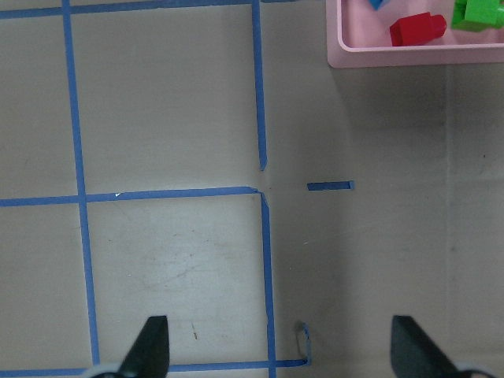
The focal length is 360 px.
how much do we translate the arm in the plane normal to the approach direction to target the red block near x=417, y=29 Move 0.181 m right and 0.218 m up to align with the red block near x=417, y=29.
How much does the wrist need to advance for the fingertips to be even with the red block near x=417, y=29? 0.293 m in the pointing direction.
